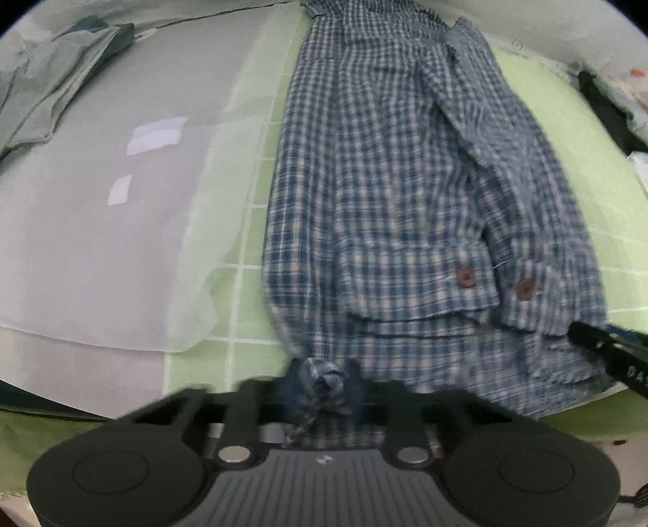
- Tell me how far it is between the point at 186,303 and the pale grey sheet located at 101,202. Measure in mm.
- 128 mm.
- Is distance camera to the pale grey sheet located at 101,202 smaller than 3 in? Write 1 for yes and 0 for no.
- 0
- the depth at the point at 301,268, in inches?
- 6.8 in.
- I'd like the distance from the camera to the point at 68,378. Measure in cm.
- 14.4 cm.
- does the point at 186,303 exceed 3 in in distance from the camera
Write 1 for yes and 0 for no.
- 1
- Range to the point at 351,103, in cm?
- 22.7 cm.
